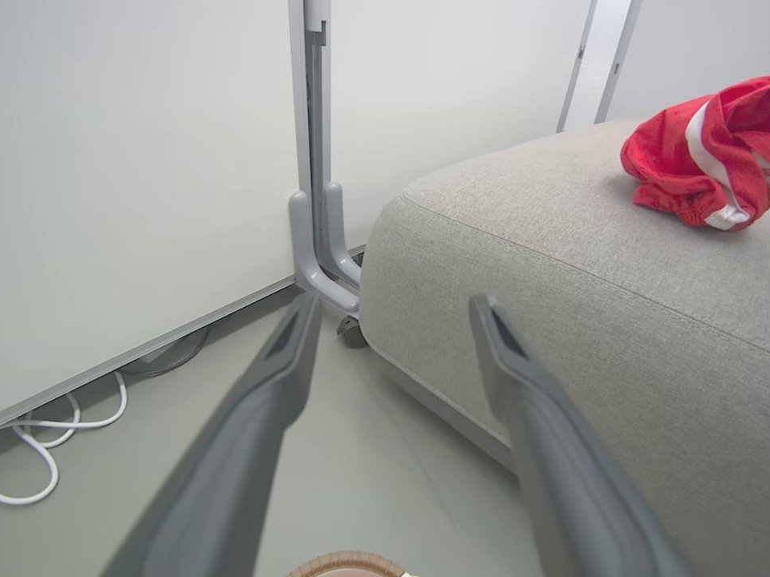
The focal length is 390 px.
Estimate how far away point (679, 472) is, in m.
0.31
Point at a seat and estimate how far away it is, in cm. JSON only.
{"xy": [616, 320], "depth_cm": 31.7}
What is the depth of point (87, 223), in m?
0.46
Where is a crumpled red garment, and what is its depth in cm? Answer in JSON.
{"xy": [664, 159], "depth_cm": 37.0}
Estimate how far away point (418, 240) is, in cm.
43.7
